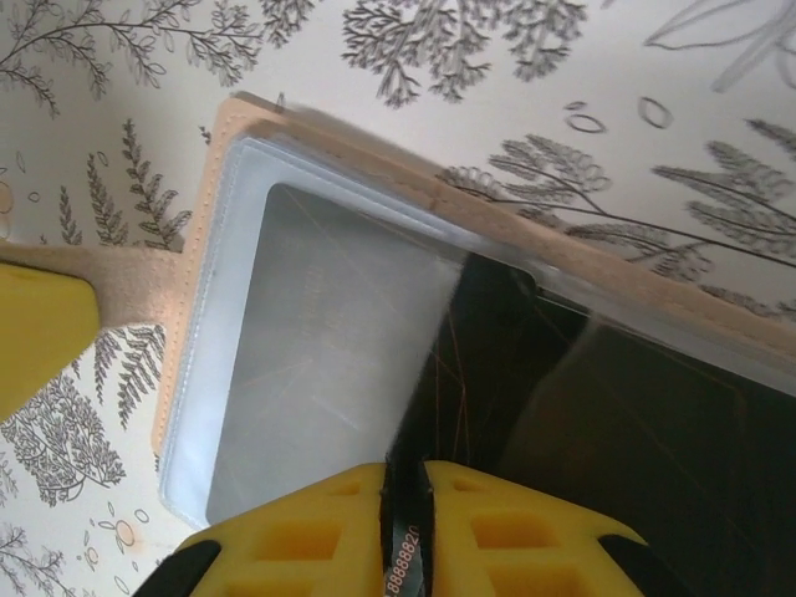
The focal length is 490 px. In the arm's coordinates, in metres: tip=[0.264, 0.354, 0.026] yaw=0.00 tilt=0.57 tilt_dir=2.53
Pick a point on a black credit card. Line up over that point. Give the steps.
Black credit card: at (598, 423)
Going straight down, the gripper lands at: (447, 443)
Error right in the image ≈ 0.032 m
Error up in the image ≈ 0.011 m
Image right, in the arm's axes = (cos(yaw), sin(yaw)) = (cos(0.00), sin(0.00)) = (1.000, 0.000)
Image up, in the arm's axes = (-sin(yaw), cos(yaw)) = (0.000, 1.000)
Move = error right × image right + error up × image up = 0.032 × (1.000, 0.000) + 0.011 × (0.000, 1.000) = (0.032, 0.011) m
Target = tip + move = (0.264, 0.354) + (0.032, 0.011) = (0.296, 0.365) m
Distance to move = √(0.032² + 0.011²) = 0.034 m
Lined up to begin with (within 0.02 m)? 0.034 ≥ 0.02, so no
